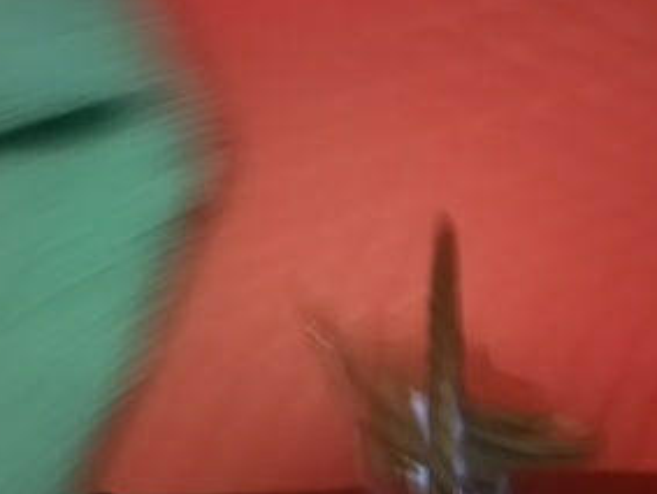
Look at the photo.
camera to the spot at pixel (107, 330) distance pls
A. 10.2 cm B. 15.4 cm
B. 15.4 cm
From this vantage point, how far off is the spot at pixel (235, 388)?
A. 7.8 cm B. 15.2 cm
B. 15.2 cm
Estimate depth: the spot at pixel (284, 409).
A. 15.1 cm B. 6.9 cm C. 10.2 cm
A. 15.1 cm
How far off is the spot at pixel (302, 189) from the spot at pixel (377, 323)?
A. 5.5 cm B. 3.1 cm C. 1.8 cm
B. 3.1 cm
